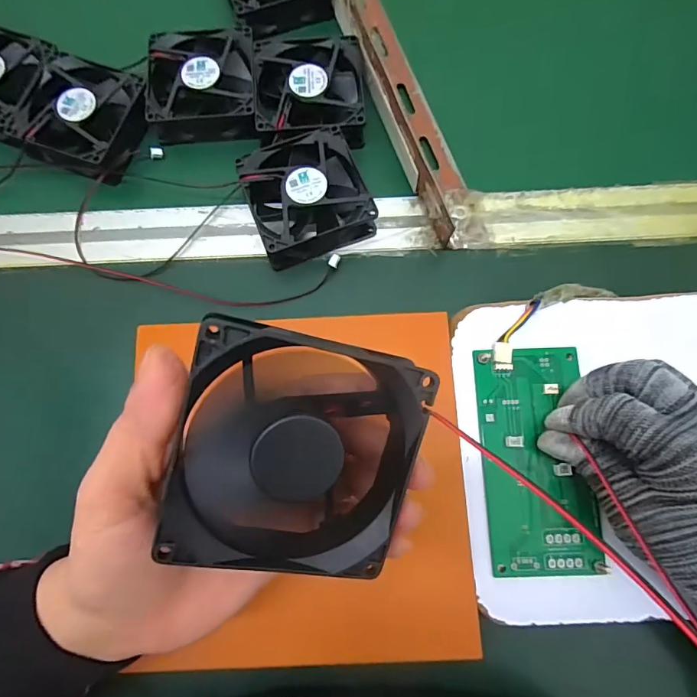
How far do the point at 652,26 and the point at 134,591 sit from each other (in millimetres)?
682

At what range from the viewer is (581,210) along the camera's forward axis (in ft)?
1.096

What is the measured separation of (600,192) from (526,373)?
159mm

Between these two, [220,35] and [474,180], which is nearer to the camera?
[220,35]

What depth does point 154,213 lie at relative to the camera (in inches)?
13.01

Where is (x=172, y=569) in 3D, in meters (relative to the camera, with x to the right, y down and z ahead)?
(-0.066, 0.083, 0.161)

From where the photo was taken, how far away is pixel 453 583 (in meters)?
0.249

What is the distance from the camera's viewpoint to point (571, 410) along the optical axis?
0.247 metres

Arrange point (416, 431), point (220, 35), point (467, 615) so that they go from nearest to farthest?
1. point (416, 431)
2. point (467, 615)
3. point (220, 35)

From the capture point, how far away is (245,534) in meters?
0.152

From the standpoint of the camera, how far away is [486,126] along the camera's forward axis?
543 mm

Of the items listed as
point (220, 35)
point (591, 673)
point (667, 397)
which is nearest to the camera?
point (667, 397)

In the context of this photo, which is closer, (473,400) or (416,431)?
(416,431)

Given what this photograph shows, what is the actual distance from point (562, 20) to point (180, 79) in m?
0.415

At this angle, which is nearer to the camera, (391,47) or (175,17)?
(391,47)

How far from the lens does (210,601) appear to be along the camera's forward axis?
0.172m

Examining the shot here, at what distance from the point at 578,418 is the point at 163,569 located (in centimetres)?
21.4

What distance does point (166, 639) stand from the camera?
166 millimetres

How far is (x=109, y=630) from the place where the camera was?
15.8 centimetres

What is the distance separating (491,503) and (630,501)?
7.1 centimetres

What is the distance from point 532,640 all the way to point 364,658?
130 millimetres

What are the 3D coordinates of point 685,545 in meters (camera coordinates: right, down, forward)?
(0.156, 0.091, 0.204)

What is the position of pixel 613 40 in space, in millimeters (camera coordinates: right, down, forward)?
(287, -332, 511)
